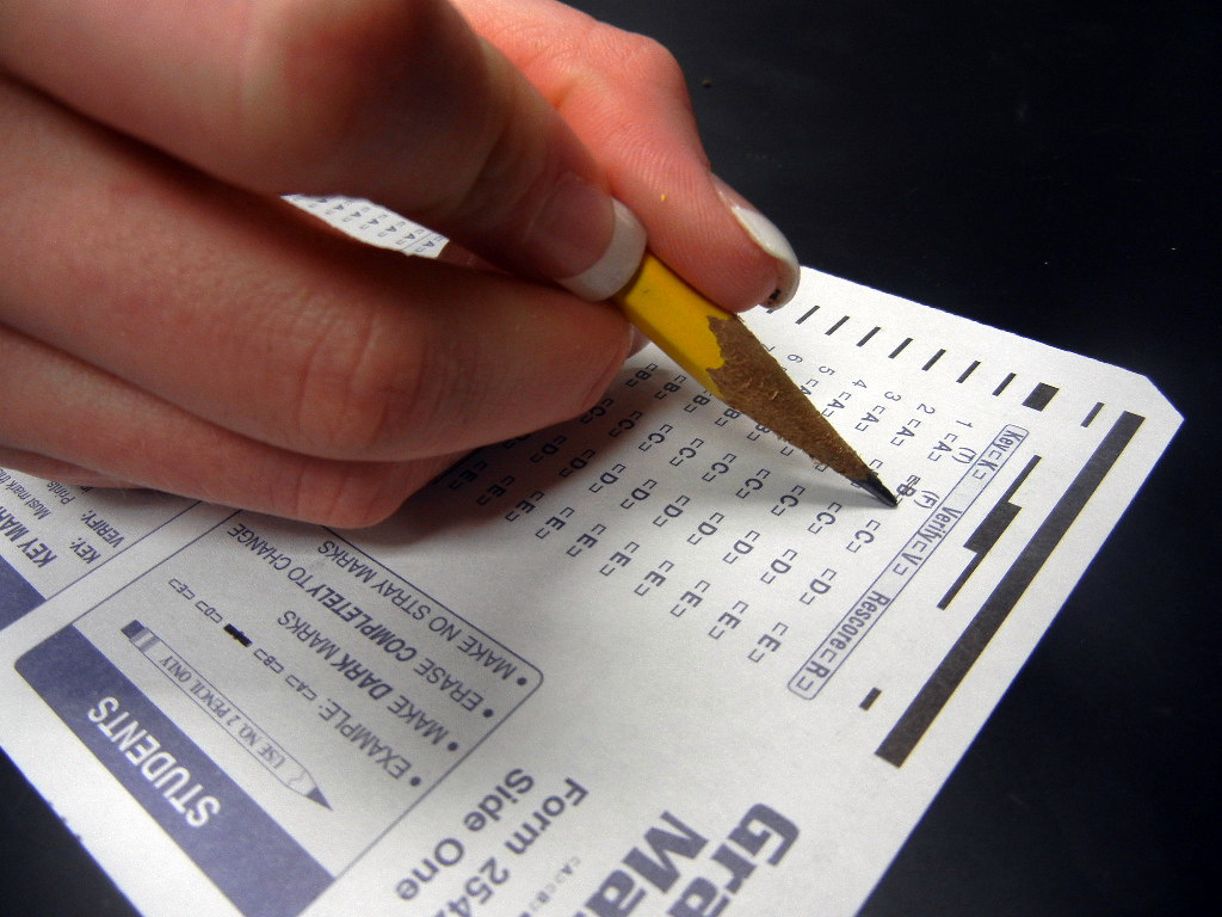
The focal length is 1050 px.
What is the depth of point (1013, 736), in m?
0.086
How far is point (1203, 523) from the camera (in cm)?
10.0
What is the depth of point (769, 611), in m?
0.093
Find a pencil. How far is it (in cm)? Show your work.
Location: (735, 367)
Edge pixels: (633, 278), (898, 504)
Size in the image = √((898 - 633)² + (504 - 278)²) = 348 px
Actual size ≈ 3.2 cm
Distance = focal length · actual size / size in the image = 1050 · 3.2 / 348 = 9.7 cm
